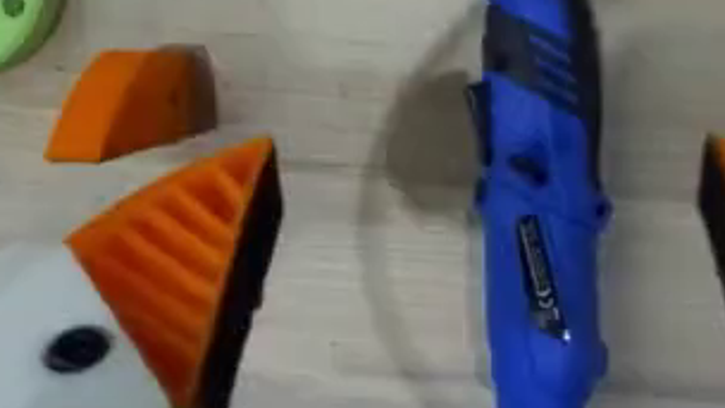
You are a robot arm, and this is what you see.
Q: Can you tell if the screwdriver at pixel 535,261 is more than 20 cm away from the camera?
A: Yes.
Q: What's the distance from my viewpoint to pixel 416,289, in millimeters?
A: Around 394 mm.
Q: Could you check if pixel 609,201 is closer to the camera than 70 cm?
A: Yes.
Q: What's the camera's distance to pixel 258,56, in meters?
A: Around 0.39 m.
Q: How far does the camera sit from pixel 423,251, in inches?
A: Around 15 in.
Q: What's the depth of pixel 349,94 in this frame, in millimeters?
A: Around 384 mm.
